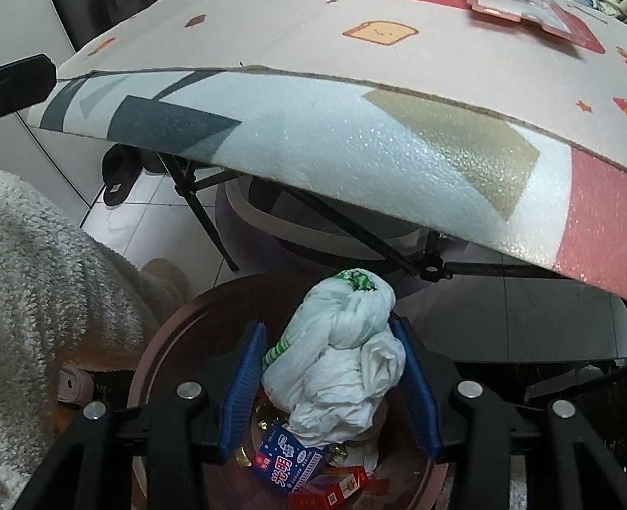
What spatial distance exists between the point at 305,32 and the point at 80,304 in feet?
1.05

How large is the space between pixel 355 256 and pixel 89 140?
92.6 cm

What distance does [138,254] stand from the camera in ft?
2.46

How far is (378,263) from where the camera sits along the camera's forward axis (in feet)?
1.39

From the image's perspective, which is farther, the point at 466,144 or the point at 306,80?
the point at 306,80

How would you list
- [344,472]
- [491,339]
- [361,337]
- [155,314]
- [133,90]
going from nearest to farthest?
[361,337] < [133,90] < [344,472] < [155,314] < [491,339]

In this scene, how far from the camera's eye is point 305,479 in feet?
1.14

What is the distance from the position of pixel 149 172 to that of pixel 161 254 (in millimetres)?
330

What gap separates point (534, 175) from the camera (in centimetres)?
11.0

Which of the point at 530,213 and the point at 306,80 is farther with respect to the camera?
the point at 306,80

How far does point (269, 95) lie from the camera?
15.6 centimetres

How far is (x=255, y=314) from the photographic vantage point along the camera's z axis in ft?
1.01

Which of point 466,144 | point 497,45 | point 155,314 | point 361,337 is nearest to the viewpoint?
point 361,337

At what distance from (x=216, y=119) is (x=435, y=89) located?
0.11 metres

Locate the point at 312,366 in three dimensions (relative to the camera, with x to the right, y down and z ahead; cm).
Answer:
(-0.1, 3.5, 9.9)

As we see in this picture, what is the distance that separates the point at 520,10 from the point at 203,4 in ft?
1.15

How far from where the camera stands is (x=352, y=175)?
0.13 metres

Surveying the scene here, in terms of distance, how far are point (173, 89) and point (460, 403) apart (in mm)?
222

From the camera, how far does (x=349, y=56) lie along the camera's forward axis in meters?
0.16

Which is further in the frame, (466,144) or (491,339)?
(491,339)

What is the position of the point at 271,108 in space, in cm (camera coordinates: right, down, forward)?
(-2.2, -7.3, 15.1)

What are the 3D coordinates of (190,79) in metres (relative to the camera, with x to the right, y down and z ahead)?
(-0.082, -0.114, 0.182)

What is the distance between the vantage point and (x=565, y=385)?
473mm
